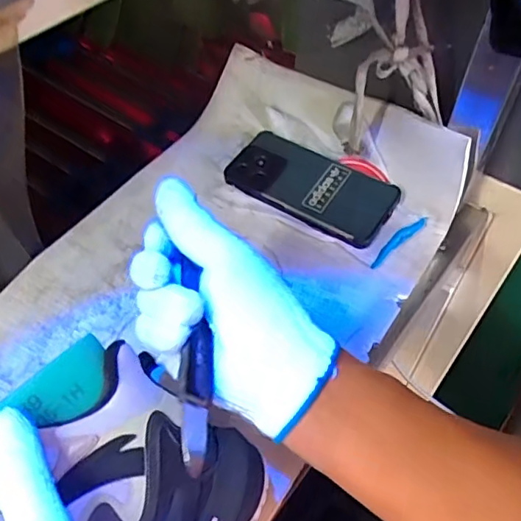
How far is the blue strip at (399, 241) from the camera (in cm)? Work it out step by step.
Edges: (370, 266), (426, 217)
Real span across the line of sight ≈ 7.0 cm
Apparent span = sqrt((426 - 370)^2 + (266 - 217)^2) = 74 px
Focal length ≈ 550 px
Distance from the camera = focal length * real span / apparent span = 550 * 7.0 / 74 = 52.0 cm
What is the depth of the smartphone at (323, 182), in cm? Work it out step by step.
Edges: (237, 154), (386, 222)
Real span across the line of sight ≈ 16.2 cm
Apparent span = sqrt((386 - 237)^2 + (222 - 154)^2) = 164 px
Distance from the camera = focal length * real span / apparent span = 550 * 16.2 / 164 = 54.3 cm
